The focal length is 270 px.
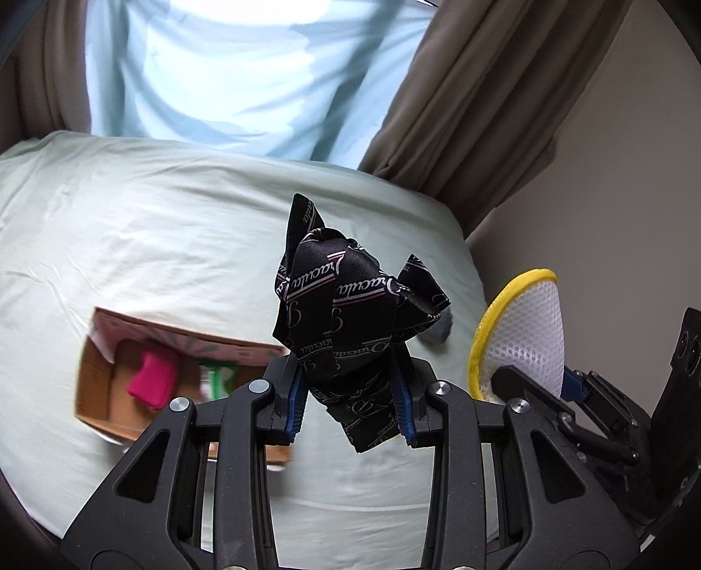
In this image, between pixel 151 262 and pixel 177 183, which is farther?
pixel 177 183

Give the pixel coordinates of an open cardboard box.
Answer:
(101, 377)

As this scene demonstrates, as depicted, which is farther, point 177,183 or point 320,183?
point 320,183

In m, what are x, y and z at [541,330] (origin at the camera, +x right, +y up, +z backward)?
(0.111, -0.033, -0.125)

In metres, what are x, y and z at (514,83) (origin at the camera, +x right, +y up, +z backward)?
(0.485, 0.558, -0.532)

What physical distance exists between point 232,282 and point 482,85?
32.62 inches

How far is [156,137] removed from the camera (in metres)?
0.735

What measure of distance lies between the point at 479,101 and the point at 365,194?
1.511 ft

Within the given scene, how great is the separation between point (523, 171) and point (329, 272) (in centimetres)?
92.5

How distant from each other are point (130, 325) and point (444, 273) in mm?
723

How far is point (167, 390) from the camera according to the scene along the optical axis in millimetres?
299

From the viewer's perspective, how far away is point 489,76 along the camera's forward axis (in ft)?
1.773

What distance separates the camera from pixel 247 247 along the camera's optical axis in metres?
0.524

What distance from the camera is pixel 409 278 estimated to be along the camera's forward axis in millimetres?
97

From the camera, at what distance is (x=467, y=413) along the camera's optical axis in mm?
69

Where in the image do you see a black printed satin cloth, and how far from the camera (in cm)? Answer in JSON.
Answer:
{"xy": [346, 307], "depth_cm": 8.9}

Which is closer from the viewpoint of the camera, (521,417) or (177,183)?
(521,417)

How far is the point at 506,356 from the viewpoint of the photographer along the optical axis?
0.430 feet

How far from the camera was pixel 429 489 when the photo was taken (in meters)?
0.371
